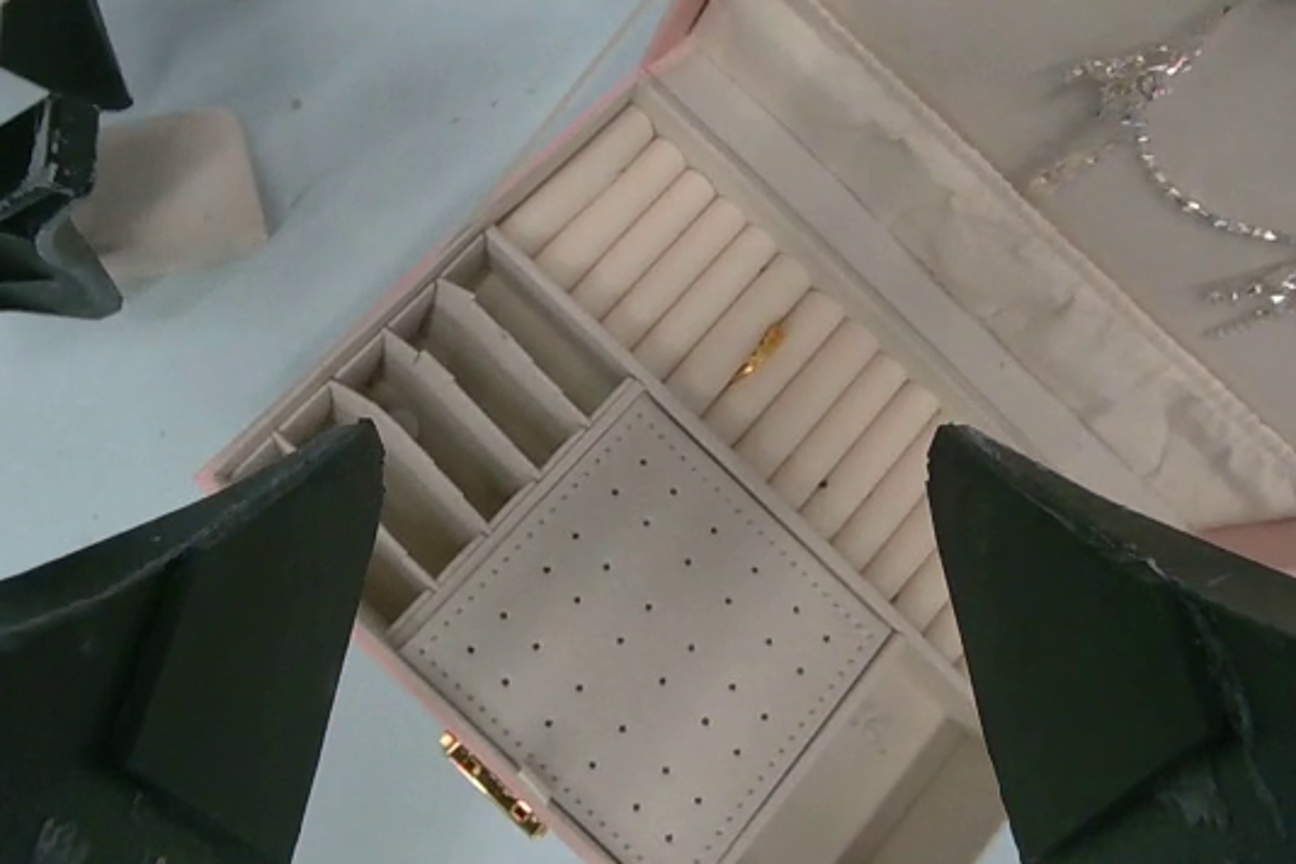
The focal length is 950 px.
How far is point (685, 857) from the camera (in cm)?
25.0
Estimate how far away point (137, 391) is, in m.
0.320
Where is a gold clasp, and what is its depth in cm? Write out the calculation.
Location: (459, 753)
Edges: (442, 734), (543, 836)
Size in pixels = √((543 - 442)² + (836 - 734)²) = 144 px
True size ≈ 3.8 cm
Depth = focal length · true size / size in pixels = 950 · 3.8 / 144 = 25.1 cm
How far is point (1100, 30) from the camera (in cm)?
20.3
